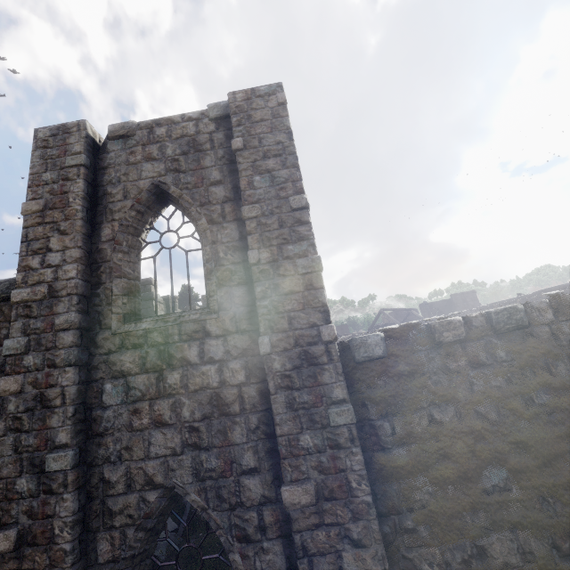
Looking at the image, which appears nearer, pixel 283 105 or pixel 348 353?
pixel 348 353

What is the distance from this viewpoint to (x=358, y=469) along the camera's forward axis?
4465 mm

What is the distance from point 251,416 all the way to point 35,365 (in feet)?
13.2

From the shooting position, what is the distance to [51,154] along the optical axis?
648 centimetres

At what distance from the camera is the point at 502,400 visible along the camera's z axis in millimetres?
4867

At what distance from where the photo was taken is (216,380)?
5.22m

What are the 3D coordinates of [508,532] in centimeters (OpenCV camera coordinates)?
(347, 383, 442)

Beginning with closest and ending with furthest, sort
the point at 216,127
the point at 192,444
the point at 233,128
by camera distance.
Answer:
1. the point at 192,444
2. the point at 233,128
3. the point at 216,127

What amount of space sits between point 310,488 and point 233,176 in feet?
20.0

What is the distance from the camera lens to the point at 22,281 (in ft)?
18.5

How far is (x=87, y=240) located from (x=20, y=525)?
16.4 ft

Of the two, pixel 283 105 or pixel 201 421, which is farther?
pixel 283 105

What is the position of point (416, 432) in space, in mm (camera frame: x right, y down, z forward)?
(2225, 2497, 4828)

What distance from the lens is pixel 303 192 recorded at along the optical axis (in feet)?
19.0

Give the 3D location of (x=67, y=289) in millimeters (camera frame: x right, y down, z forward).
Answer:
(-4193, 77, 5488)

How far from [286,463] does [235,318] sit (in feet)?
8.51

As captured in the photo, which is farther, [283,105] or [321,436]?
[283,105]

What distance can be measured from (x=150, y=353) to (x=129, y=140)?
16.8 ft

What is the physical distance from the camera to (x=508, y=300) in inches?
1176

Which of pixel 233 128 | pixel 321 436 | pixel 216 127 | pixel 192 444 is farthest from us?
pixel 216 127

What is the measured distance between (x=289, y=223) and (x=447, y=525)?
18.7 ft

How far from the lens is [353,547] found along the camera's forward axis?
421 centimetres

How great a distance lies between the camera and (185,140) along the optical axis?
6.72 m
